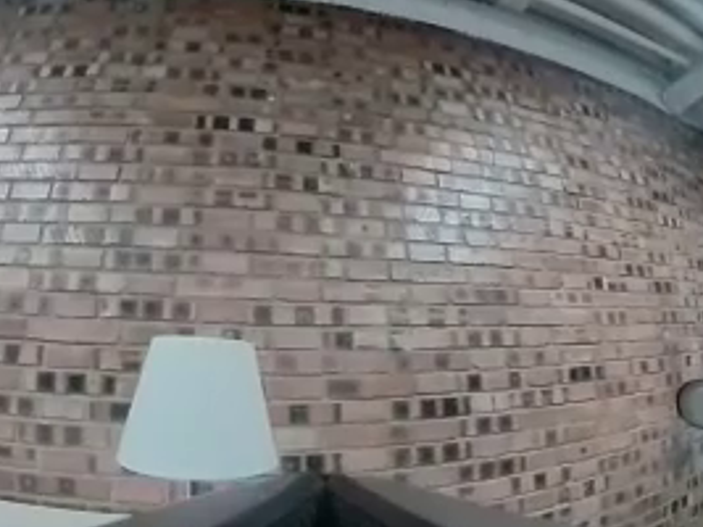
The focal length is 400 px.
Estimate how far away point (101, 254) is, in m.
0.922
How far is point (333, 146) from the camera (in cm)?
113.9
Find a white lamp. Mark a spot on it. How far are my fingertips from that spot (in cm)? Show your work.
Where the fingertips would meet: pixel (346, 461), depth ≈ 11.0 cm
White lamp: pixel (201, 415), depth ≈ 44.8 cm
Ahead = object depth − fingertip depth = 44.8 − 11.0 = 33.8 cm
Right of the fingertips ≈ -14.8 cm
Down from the fingertips ≈ 10.8 cm
Total distance = √(ahead² + right² + down²) = √(33.8² + (-14.8)² + 10.8²) = 38.4 cm
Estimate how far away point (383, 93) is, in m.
1.240
